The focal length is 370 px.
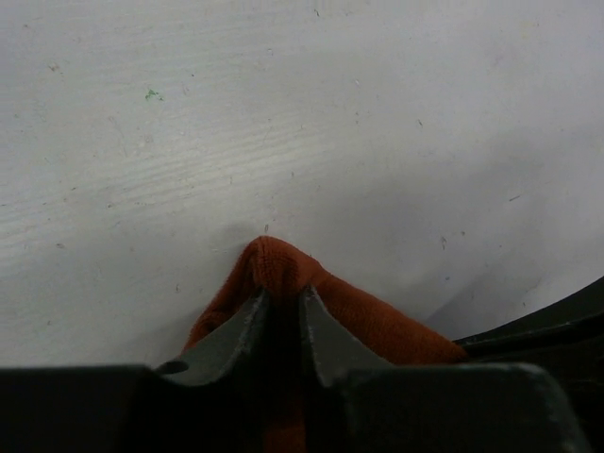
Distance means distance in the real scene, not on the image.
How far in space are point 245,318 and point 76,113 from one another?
9.9cm

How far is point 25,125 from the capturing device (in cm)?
12.6

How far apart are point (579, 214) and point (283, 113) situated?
0.730 ft

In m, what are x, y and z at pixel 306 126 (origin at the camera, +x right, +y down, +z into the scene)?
(-0.001, -0.047, 0.169)

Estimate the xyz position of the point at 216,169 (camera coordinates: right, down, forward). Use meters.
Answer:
(-0.038, -0.025, 0.153)

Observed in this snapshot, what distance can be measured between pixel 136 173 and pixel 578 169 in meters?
0.277

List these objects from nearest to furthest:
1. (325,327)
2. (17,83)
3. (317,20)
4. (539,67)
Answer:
(325,327)
(17,83)
(317,20)
(539,67)

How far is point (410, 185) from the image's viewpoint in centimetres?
19.3

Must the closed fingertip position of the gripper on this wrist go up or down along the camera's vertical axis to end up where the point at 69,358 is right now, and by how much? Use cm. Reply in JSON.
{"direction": "down", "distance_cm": 2.2}

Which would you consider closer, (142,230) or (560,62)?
(142,230)

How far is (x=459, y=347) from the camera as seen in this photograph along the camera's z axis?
154 mm

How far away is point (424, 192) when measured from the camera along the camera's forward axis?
7.76 inches

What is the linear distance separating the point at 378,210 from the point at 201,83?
3.95 inches

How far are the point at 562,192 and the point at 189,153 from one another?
0.784ft

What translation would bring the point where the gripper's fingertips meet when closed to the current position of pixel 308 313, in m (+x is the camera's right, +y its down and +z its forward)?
(0.008, 0.001, -0.039)

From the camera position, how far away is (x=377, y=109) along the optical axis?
185 mm

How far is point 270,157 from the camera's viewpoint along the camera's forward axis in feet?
0.533

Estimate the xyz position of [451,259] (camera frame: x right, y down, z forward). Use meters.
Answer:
(0.080, 0.016, 0.205)

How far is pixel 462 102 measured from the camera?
20.9 centimetres

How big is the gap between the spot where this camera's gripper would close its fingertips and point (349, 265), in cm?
4.2

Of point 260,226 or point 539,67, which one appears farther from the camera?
point 539,67

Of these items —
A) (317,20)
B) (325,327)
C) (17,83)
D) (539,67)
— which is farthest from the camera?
(539,67)

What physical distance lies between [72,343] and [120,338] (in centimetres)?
1.6

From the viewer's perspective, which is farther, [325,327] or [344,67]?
[344,67]

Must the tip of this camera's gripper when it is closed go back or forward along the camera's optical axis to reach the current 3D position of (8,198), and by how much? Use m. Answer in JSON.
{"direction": "back", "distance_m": 0.024}

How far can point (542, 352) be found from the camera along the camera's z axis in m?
0.128

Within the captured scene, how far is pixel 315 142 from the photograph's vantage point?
17.1 centimetres
